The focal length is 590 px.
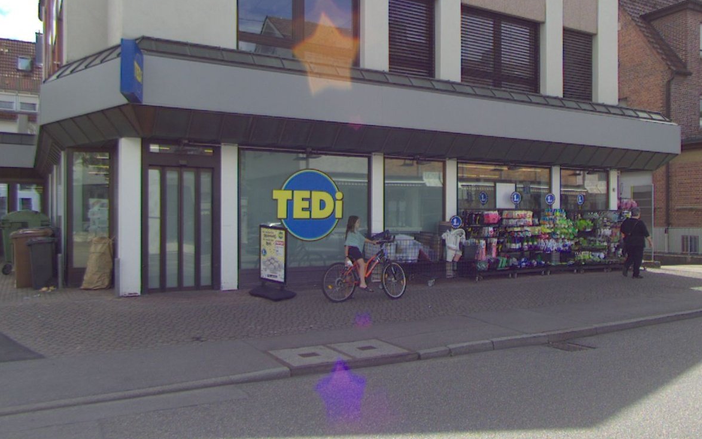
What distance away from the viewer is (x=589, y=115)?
13.7 metres

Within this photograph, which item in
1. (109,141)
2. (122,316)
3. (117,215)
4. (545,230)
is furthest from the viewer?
(545,230)

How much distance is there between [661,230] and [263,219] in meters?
19.1

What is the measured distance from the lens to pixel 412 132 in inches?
450

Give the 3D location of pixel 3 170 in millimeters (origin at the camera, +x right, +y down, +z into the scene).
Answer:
(-11341, -1513, 19372)

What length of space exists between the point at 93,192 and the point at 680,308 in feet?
34.8

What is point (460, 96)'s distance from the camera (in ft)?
38.7

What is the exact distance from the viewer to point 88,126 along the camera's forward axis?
32.9 ft

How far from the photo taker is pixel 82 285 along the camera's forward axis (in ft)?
34.9

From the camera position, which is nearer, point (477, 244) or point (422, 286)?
point (422, 286)

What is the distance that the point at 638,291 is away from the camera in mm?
11028

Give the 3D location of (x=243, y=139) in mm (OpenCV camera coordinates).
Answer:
(-1945, -1395, 10709)

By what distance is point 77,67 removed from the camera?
31.6 feet

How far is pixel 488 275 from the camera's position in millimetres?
12684

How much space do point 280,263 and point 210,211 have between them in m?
1.61

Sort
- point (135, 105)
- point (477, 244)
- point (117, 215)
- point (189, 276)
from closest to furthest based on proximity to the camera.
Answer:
point (135, 105) → point (117, 215) → point (189, 276) → point (477, 244)

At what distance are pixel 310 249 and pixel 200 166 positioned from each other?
2.58 meters

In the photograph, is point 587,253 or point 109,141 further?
point 587,253

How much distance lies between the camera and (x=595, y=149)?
1412cm

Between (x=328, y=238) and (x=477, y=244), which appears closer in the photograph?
(x=328, y=238)

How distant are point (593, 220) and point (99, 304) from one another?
1152 centimetres

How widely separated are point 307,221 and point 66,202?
4.49 metres

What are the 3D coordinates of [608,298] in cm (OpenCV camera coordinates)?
(454, 134, 1034)
